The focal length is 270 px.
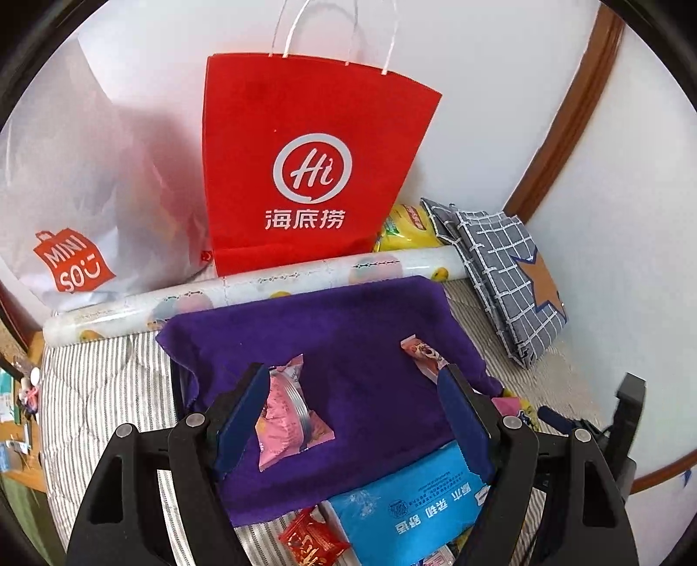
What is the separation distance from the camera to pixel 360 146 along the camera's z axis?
0.248 meters

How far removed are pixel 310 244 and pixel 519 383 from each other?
371 millimetres

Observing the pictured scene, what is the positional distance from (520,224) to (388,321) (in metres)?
0.431

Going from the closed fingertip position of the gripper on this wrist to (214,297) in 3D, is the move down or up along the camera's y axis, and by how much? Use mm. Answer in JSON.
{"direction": "up", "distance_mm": 34}

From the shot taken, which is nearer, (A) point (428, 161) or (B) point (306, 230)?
(B) point (306, 230)

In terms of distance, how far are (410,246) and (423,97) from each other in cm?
24.5

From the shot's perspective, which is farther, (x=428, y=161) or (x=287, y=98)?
(x=428, y=161)

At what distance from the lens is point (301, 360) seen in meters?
0.248

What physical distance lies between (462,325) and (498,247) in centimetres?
20.5

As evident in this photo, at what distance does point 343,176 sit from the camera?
0.274m

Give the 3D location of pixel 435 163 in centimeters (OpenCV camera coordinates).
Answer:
(15.1, -24.8, 44.0)

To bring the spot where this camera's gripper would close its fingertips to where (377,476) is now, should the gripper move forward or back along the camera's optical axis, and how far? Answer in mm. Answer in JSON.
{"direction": "forward", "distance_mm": 61}

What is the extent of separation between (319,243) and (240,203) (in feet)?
0.391

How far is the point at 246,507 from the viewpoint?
162 mm

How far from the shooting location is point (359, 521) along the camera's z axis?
5.91 inches

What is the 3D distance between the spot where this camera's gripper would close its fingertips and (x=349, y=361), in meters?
0.174

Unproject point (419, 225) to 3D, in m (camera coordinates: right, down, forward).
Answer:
(0.115, -0.125, 0.453)

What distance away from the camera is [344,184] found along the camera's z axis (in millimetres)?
283

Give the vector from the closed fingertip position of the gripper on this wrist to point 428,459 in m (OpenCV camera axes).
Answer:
(0.066, 0.109, 0.070)

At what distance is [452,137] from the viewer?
0.400 metres

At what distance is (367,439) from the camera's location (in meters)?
0.247

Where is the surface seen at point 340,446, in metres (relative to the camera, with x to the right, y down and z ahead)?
(-0.014, 0.148, 0.237)

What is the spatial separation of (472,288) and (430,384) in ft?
0.757

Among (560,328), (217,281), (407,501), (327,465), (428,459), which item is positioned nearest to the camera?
(407,501)

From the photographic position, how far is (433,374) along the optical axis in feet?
1.001

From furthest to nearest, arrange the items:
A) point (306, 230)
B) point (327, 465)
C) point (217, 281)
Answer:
point (306, 230) → point (217, 281) → point (327, 465)
